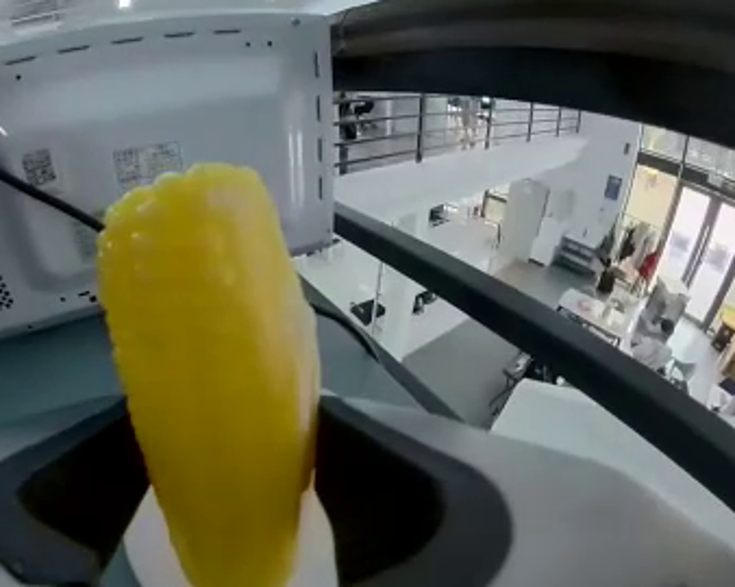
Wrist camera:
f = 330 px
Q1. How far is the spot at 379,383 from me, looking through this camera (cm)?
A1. 26.8 cm

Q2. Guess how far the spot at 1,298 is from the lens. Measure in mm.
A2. 151 mm

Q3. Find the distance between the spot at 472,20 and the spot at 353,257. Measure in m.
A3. 4.125 m

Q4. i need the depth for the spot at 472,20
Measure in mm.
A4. 148 mm

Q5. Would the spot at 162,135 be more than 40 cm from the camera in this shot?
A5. No

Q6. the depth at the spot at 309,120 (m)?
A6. 0.254 m

